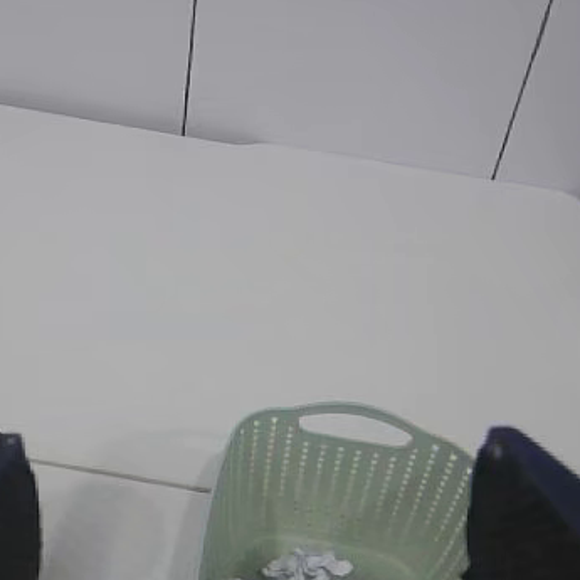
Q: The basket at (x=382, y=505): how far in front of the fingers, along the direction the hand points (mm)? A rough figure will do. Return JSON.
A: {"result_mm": 309}
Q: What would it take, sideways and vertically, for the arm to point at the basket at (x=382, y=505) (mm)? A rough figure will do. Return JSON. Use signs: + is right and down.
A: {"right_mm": 88, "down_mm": 268}
